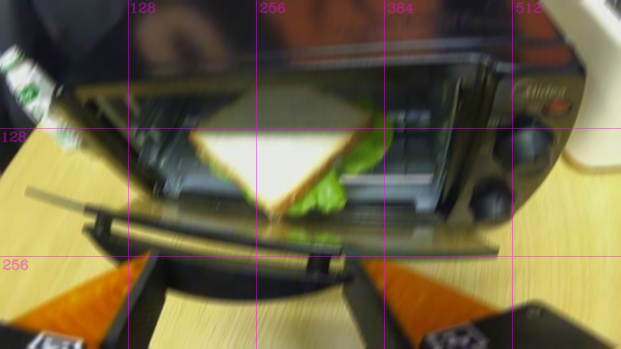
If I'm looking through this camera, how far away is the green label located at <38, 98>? 34.4 centimetres
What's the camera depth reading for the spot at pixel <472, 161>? 18.7 centimetres
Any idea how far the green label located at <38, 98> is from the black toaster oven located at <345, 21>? 39.4 centimetres
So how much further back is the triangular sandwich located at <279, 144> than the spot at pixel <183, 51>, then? 4.7 centimetres
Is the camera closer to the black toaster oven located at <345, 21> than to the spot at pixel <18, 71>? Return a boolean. True
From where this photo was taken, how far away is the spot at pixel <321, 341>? 24.4 centimetres
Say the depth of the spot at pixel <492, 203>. 20.6 centimetres
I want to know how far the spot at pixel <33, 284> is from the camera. 31.1 centimetres
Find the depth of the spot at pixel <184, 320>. 26.8 centimetres
